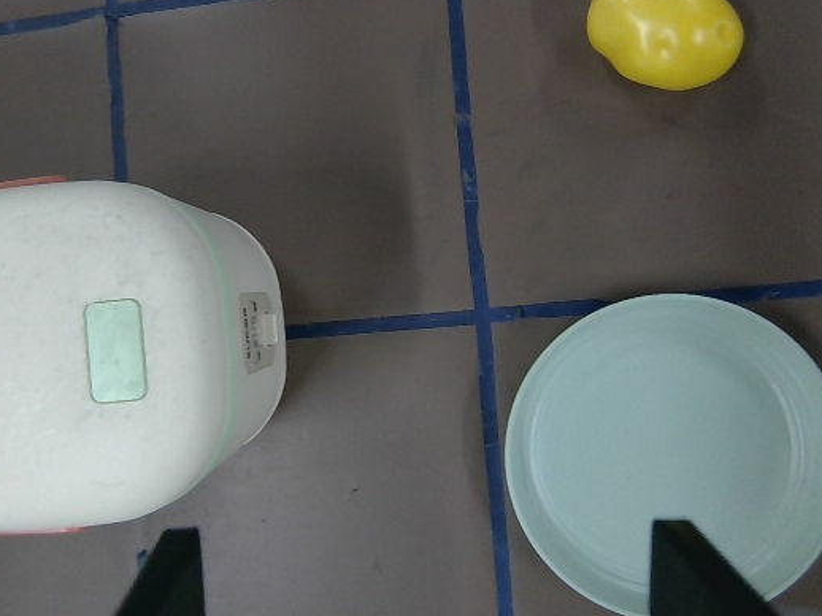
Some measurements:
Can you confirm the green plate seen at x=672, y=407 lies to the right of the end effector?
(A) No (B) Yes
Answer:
B
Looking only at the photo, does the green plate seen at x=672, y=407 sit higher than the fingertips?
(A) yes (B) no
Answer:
A
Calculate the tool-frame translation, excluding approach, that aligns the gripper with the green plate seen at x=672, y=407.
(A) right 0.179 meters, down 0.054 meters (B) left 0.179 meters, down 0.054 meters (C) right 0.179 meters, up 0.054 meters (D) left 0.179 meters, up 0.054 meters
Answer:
A
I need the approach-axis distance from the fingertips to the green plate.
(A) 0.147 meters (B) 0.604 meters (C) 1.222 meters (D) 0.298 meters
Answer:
D
